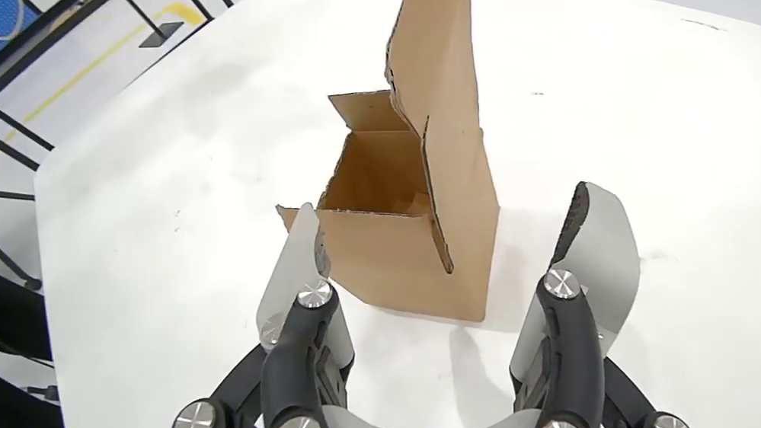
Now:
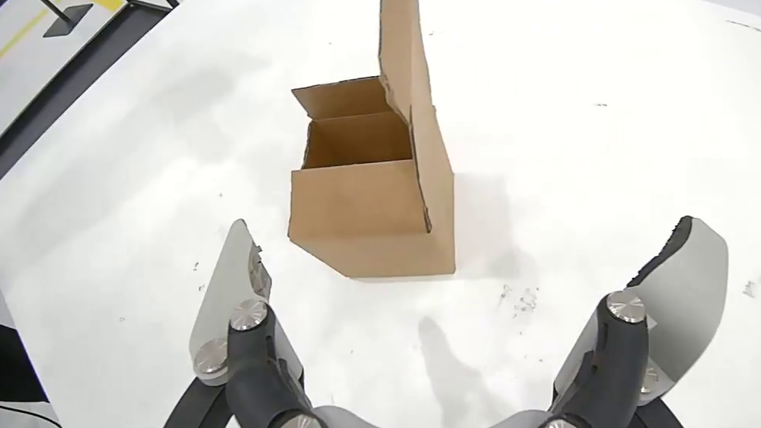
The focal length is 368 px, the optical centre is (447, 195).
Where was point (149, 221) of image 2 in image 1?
[152, 183]
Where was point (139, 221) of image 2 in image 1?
[146, 182]
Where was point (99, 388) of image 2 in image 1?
[80, 311]
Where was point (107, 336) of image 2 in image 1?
[97, 271]
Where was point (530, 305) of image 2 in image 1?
hidden
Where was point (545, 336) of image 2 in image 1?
hidden
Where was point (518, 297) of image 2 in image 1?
hidden
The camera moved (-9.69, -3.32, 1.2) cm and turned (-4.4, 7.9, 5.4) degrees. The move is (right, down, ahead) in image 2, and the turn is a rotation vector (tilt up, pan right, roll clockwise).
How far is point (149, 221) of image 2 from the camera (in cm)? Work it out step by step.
In image 1: (152, 183)
Lens distortion: small
With the camera's turn undone = (152, 183) rotated by (4.4, -7.9, -5.4) degrees = (55, 185)
Parallax in x = 55 − 149 = -94 px
Pixels from centre = 55 − 447 = -392 px
Depth = (focal length × move right − pixels from centre × move ahead) ÷ parallax = (368 × (-9.69) − (-392) × 1.2) ÷ (-94) = (-3565.92 − (-470.4)) ÷ (-94) = -3095.52 ÷ (-94) = 32.9 cm
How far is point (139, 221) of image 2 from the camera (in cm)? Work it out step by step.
In image 1: (146, 182)
Lens distortion: small
With the camera's turn undone = (146, 182) rotated by (4.4, -7.9, -5.4) degrees = (48, 185)
Parallax in x = 48 − 139 = -91 px
Pixels from centre = 48 − 447 = -399 px
Depth = (focal length × move right − pixels from centre × move ahead) ÷ parallax = (368 × (-9.69) − (-399) × 1.2) ÷ (-91) = (-3565.92 − (-478.8)) ÷ (-91) = -3087.12 ÷ (-91) = 33.9 cm
